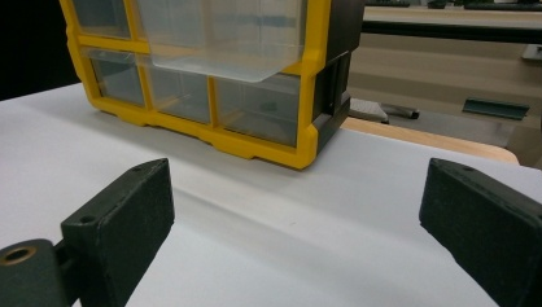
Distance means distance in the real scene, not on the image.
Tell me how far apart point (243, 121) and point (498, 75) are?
129.6 cm

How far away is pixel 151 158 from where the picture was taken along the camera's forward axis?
34.3 centimetres

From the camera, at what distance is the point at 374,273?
20.0 centimetres

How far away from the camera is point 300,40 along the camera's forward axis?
24.5 cm

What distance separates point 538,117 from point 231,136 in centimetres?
140.9

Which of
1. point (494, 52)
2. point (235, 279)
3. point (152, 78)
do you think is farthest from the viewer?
point (494, 52)

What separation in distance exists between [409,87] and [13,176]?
1.433m

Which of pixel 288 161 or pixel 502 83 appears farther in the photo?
pixel 502 83

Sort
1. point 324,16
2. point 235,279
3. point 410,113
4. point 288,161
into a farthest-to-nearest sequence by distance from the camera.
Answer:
point 410,113 > point 288,161 > point 324,16 > point 235,279

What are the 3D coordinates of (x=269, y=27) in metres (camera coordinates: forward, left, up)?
(0.199, 0.001, 0.089)

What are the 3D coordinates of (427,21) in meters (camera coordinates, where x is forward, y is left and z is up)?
(0.978, -0.548, 0.464)

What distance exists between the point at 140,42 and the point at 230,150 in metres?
0.180

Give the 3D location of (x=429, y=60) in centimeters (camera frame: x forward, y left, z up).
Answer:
(124.2, -70.6, 41.5)

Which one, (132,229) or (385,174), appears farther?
(385,174)

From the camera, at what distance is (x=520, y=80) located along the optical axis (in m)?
1.122

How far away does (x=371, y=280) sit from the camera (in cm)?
19.5

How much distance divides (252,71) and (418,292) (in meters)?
0.191

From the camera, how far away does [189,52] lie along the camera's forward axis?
0.225m

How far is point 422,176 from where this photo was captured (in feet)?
1.013

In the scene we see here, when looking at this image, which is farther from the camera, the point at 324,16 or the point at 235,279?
the point at 324,16

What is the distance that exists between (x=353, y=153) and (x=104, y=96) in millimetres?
405

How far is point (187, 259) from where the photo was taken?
21.2cm

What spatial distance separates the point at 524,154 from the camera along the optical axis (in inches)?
51.58
